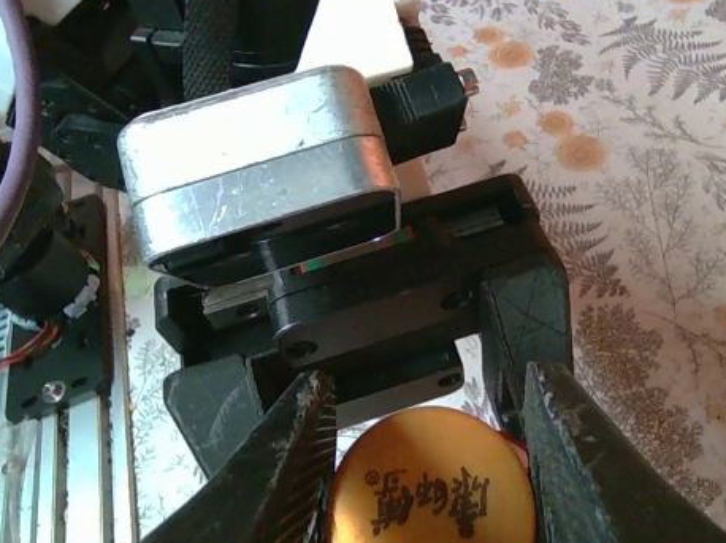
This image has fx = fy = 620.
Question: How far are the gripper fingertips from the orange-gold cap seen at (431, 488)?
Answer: 1.7 cm.

